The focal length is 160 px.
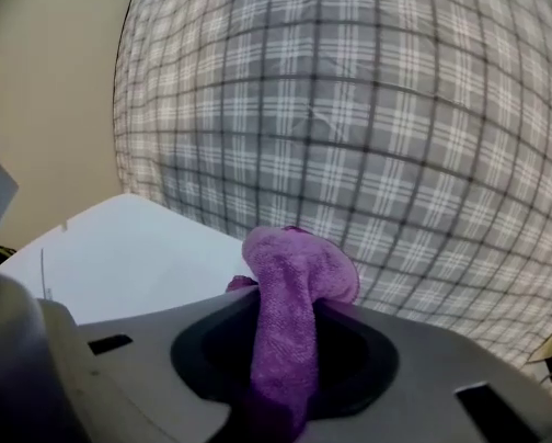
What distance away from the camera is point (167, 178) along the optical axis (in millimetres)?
378

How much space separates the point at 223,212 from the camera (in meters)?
0.331

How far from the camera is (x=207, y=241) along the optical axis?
17.4 cm

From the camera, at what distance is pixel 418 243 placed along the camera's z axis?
191 millimetres

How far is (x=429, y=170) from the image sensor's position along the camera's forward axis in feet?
0.489

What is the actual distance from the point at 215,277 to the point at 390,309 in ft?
1.073

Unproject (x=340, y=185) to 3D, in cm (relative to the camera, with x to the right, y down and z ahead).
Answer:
(8.7, -4.8, 21.1)

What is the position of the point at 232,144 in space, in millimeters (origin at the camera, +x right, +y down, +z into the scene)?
(-73, -127, 256)

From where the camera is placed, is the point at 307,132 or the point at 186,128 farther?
the point at 186,128

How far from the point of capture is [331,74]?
152 millimetres

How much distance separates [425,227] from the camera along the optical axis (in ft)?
0.585

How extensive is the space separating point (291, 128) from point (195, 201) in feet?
0.888

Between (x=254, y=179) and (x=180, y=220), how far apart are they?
0.129 meters

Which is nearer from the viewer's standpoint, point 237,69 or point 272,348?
point 272,348

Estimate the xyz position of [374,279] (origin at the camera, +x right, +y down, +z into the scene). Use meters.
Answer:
(0.166, 0.102, 0.249)

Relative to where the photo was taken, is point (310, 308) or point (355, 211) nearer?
point (310, 308)

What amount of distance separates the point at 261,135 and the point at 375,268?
27.7 cm

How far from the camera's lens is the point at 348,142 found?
0.595ft

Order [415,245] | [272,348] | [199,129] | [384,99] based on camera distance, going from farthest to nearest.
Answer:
[199,129], [415,245], [384,99], [272,348]

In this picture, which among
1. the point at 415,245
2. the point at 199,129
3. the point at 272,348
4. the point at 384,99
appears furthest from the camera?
the point at 199,129

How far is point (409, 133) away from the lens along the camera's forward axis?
0.144 meters

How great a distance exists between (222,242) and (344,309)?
0.136 meters

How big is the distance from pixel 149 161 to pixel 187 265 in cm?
48.1
